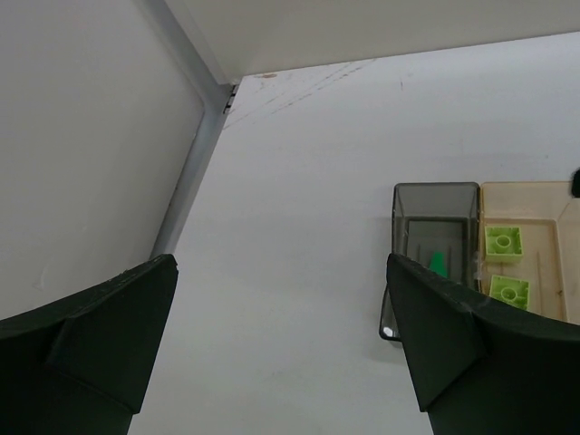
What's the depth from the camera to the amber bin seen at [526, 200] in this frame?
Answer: It's about 34.2 centimetres away.
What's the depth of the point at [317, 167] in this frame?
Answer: It's about 49.9 centimetres away.
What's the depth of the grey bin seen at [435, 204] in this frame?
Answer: It's about 38.2 centimetres away.
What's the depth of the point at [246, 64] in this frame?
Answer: It's about 64.0 centimetres away.
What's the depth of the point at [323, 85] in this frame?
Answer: It's about 57.4 centimetres away.
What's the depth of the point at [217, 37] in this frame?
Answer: It's about 60.5 centimetres away.
